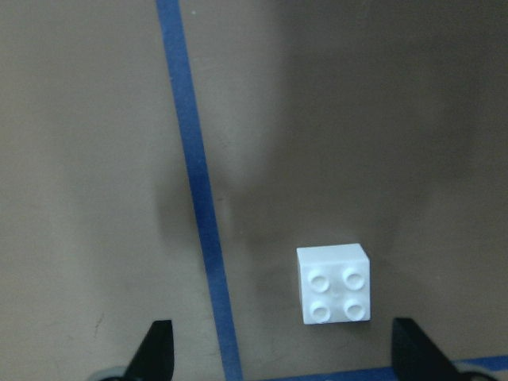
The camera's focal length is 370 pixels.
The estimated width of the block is 1.3 in.
